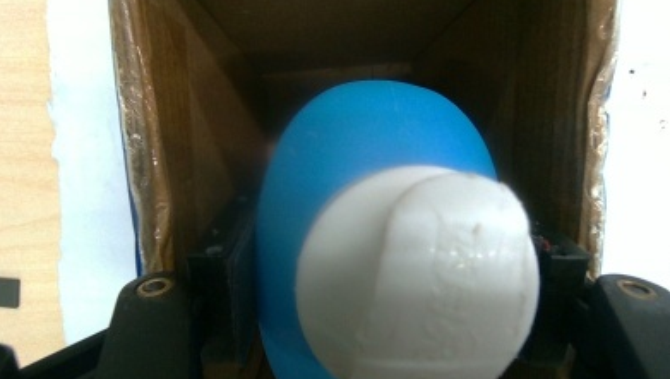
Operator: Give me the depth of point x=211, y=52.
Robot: About 12.1 centimeters.
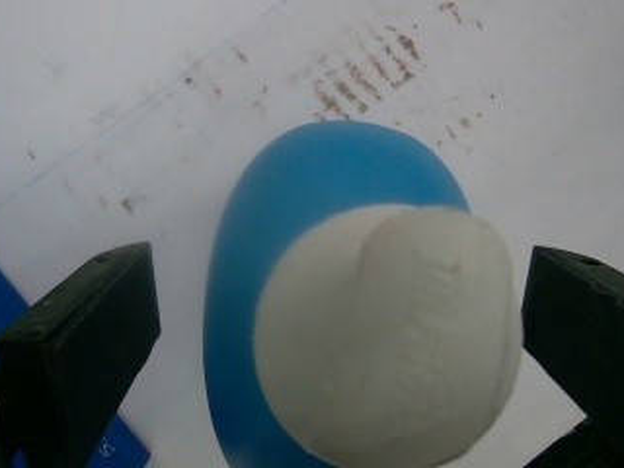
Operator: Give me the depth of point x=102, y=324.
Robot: About 7.4 centimeters.
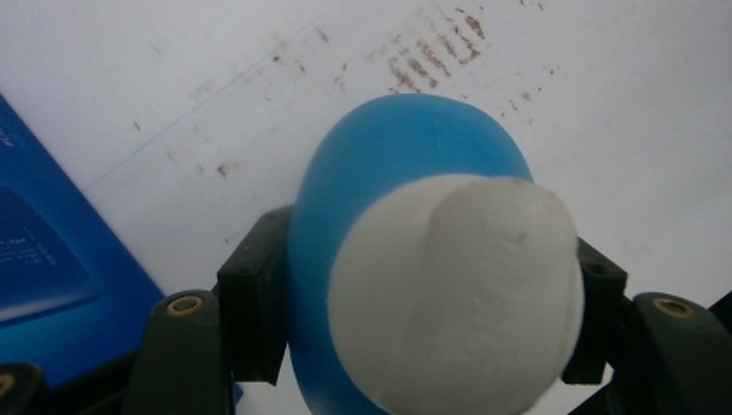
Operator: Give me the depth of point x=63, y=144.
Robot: About 22.5 centimeters.
